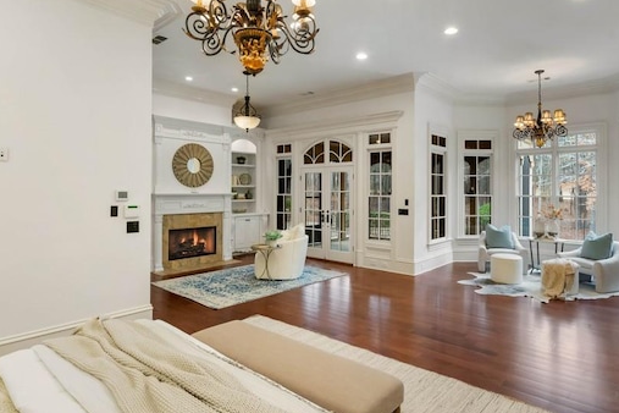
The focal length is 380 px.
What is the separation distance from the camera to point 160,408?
4.62ft

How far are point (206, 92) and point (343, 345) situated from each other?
581 cm

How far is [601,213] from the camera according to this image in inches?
247

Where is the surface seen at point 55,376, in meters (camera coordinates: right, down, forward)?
(-1.07, 0.72, 1.69)

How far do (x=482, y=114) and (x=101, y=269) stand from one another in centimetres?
697

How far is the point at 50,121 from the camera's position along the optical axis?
3.30 m

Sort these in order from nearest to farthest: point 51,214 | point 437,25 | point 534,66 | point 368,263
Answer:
point 51,214
point 437,25
point 534,66
point 368,263

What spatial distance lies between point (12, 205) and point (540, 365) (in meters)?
4.44

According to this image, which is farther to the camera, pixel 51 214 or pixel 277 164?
pixel 277 164

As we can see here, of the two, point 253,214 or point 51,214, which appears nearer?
point 51,214

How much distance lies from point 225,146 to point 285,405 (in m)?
6.69

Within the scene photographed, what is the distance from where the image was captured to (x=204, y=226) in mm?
7387

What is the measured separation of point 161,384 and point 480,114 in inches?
293

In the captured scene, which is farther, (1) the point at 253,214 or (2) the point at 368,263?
(1) the point at 253,214

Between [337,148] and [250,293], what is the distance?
3.48 meters

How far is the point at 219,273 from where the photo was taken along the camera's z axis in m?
6.53

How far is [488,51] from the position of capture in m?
5.00

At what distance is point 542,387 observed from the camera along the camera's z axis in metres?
2.70

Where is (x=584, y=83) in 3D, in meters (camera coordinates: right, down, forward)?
(4.79, -2.14, 6.24)

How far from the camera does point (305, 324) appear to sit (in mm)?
4111

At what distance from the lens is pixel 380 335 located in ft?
12.4

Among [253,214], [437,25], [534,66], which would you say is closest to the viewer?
[437,25]

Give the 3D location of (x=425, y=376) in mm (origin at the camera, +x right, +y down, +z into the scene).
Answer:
(896, 1305, 2904)
